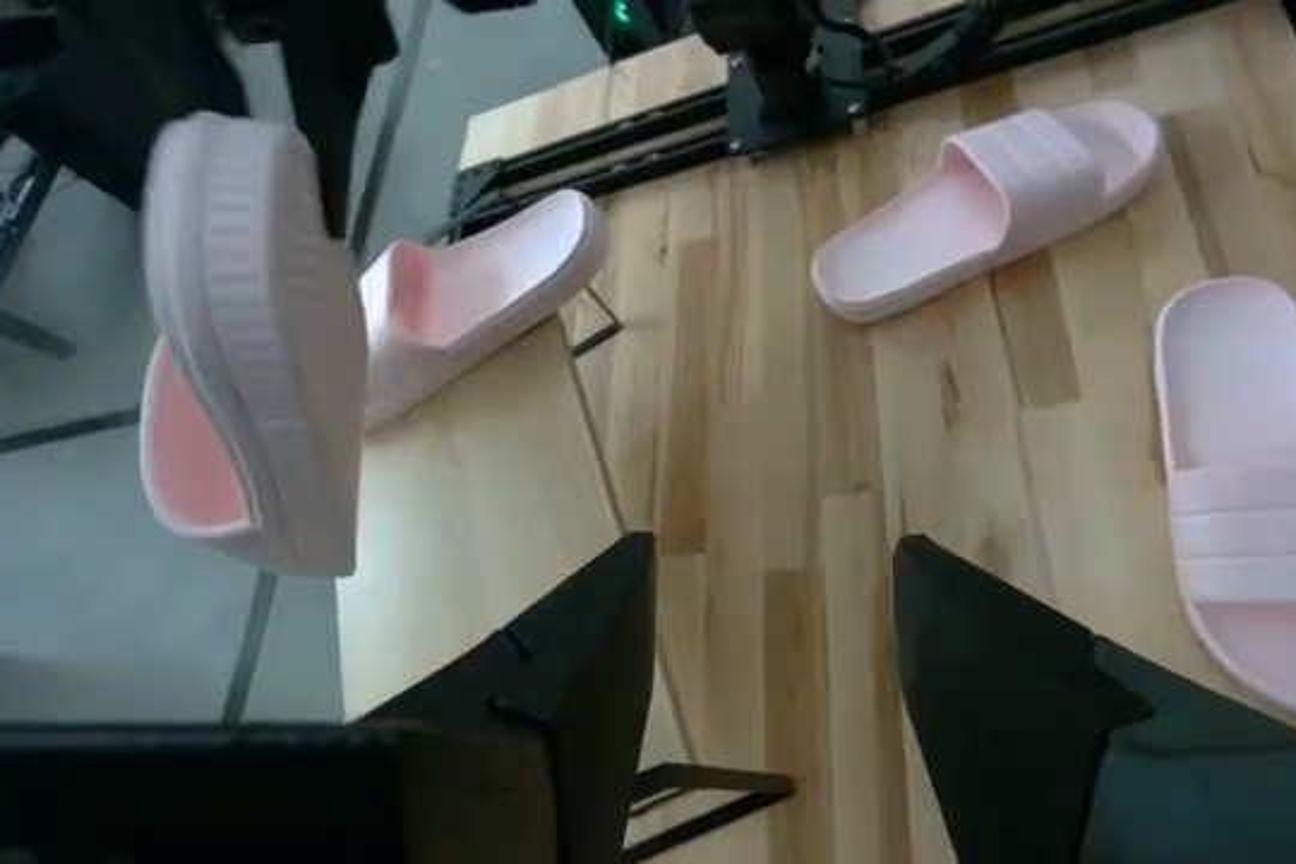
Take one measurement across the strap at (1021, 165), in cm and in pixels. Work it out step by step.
Real span ≈ 9.1 cm
Edge pixels: (988, 123), (1067, 222)
Span in pixels = √((1067 − 988)² + (222 − 123)²) = 127 px
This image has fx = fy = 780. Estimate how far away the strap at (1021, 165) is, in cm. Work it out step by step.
Depth = focal length × real span / span in pixels = 780 × 9.1 / 127 = 55.9 cm
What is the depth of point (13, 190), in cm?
305.9
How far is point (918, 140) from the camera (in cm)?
64.5
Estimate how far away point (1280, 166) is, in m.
0.513
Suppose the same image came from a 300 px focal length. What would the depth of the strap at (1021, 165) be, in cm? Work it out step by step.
Depth = focal length × real span / span in pixels = 300 × 9.1 / 127 = 21.5 cm
